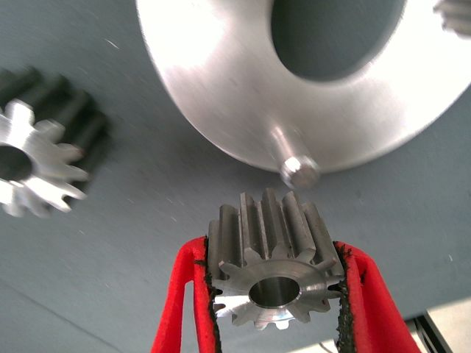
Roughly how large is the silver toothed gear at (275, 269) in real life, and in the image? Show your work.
Actual size ~ 4.5 cm
Opposite edges: (265, 191), (284, 328)
Size in the image = sqrt((284 - 265)**2 + (328 - 191)**2) = 138 px
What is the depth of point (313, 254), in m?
0.08
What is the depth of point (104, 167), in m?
0.14
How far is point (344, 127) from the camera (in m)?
0.13
